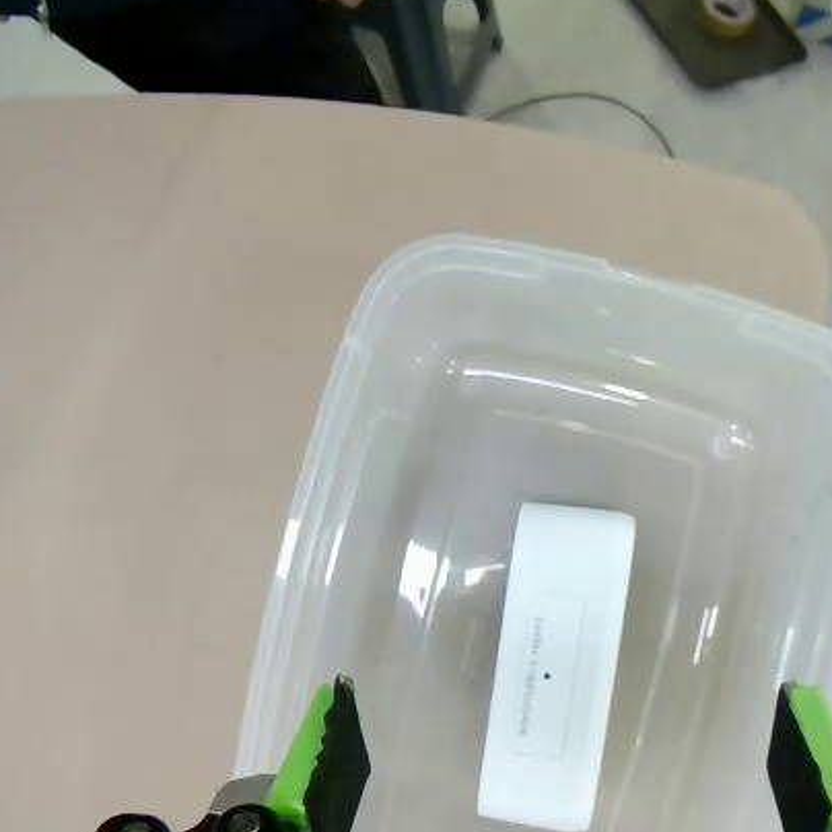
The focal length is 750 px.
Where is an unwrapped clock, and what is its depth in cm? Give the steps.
Position in the image: (557, 666)
Opposite edges: (498, 658), (614, 675)
Size in the image = sqrt((614 - 498)**2 + (675 - 658)**2) = 117 px
Real size ~ 4.5 cm
Depth = focal length * real size / size in the image = 750 * 4.5 / 117 = 28.8 cm
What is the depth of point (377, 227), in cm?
37.4
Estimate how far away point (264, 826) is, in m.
0.090
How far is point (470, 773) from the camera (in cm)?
35.7
